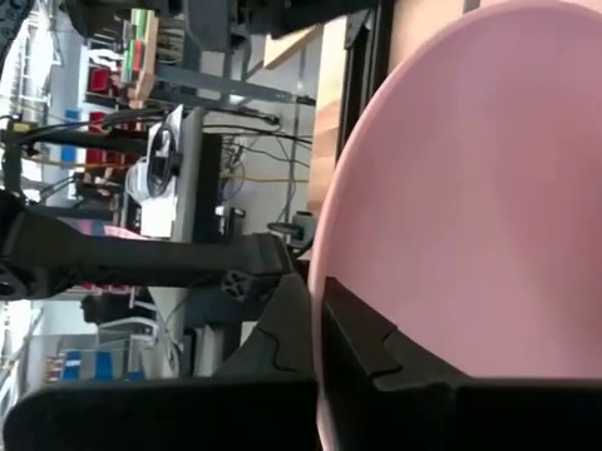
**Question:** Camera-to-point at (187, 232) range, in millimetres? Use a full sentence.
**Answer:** From where the picture was taken, the point at (187, 232) is about 772 mm away.

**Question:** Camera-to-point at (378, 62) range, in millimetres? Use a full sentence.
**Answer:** From where the picture was taken, the point at (378, 62) is about 522 mm away.

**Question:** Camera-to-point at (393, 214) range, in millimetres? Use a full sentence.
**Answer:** From where the picture was taken, the point at (393, 214) is about 124 mm away.

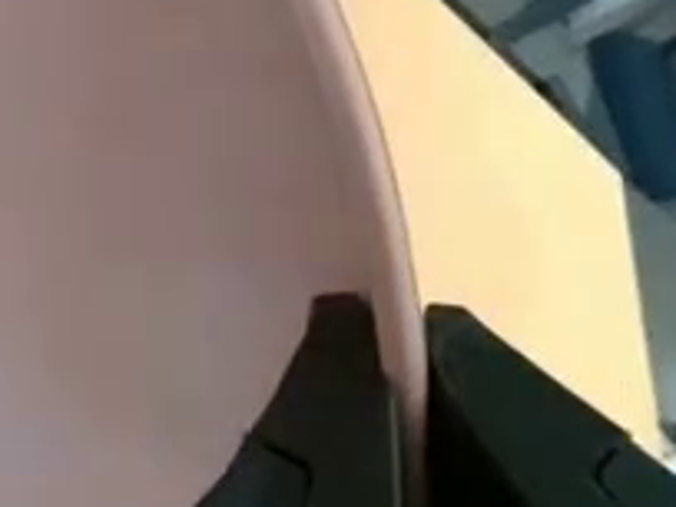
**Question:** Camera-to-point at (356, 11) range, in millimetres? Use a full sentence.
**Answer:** From where the picture was taken, the point at (356, 11) is about 1085 mm away.

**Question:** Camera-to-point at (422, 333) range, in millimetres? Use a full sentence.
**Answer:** From where the picture was taken, the point at (422, 333) is about 96 mm away.

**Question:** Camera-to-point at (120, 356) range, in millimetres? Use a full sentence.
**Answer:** From where the picture was taken, the point at (120, 356) is about 144 mm away.

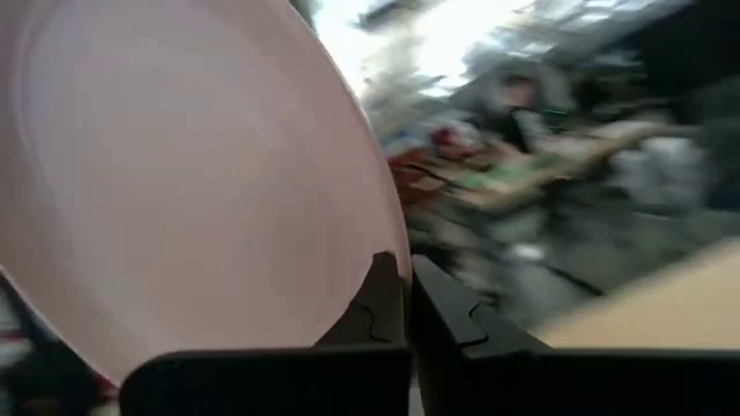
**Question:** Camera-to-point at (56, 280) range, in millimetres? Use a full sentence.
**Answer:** From where the picture was taken, the point at (56, 280) is about 174 mm away.

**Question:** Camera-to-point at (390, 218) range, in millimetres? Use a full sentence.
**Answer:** From where the picture was taken, the point at (390, 218) is about 98 mm away.

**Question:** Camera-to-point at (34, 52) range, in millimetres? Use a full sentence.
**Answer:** From where the picture was taken, the point at (34, 52) is about 130 mm away.

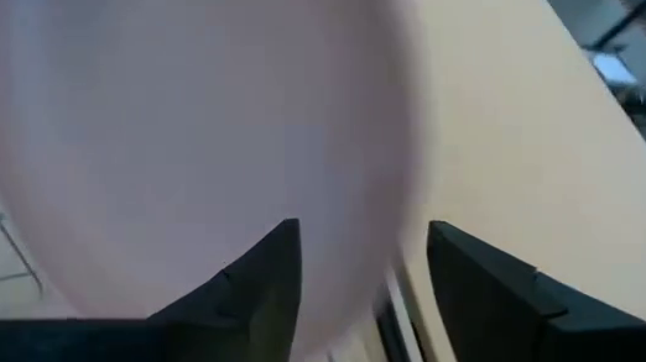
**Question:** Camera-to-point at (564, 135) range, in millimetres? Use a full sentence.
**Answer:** From where the picture was taken, the point at (564, 135) is about 825 mm away.

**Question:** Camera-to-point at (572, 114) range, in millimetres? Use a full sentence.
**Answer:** From where the picture was taken, the point at (572, 114) is about 874 mm away.

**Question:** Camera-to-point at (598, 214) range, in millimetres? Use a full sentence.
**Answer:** From where the picture was taken, the point at (598, 214) is about 731 mm away.

